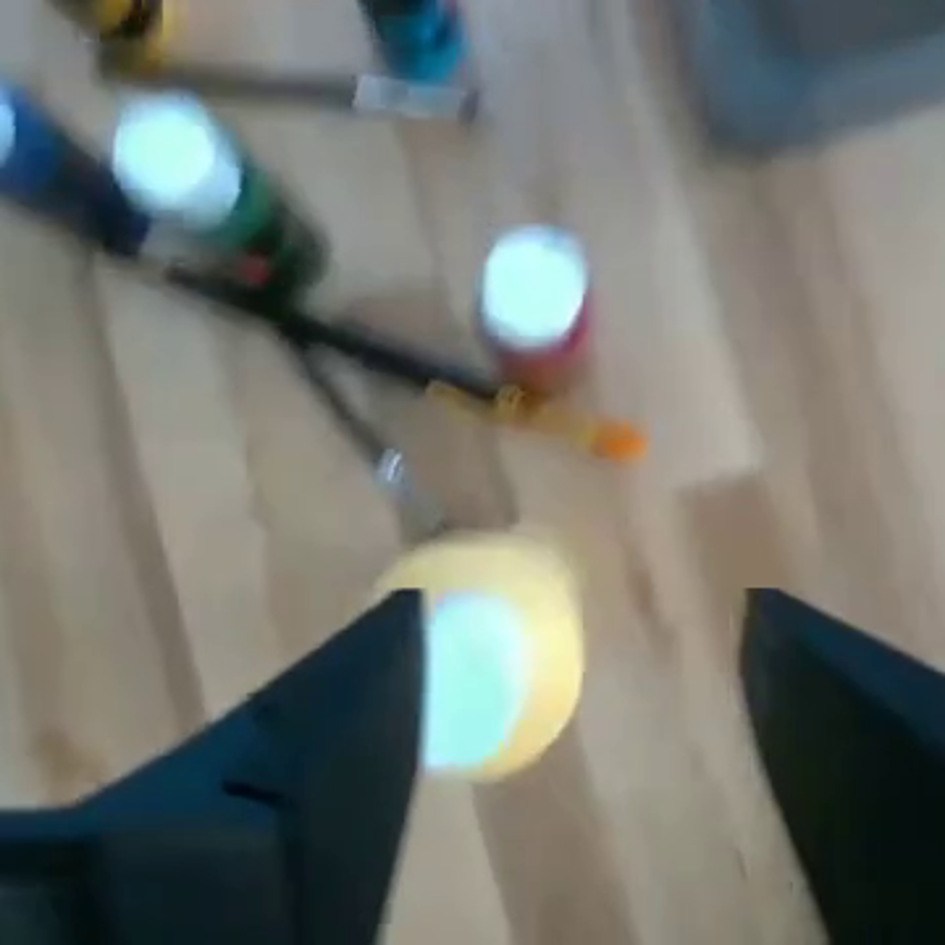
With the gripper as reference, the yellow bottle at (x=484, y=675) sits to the left.
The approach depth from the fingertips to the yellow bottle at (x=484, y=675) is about 31 mm.
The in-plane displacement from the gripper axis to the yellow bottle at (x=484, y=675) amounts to 16 mm left and 29 mm down.
